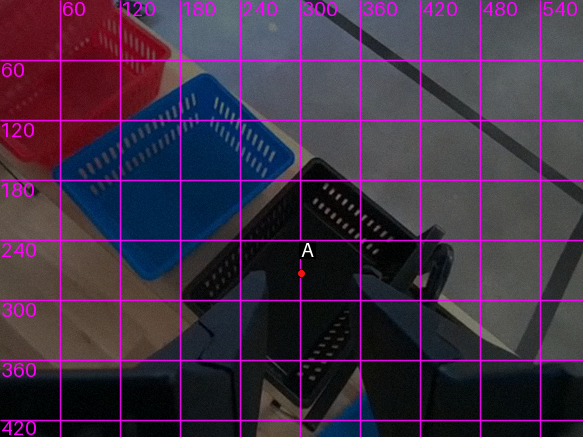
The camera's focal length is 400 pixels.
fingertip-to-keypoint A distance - 0.238 meters.
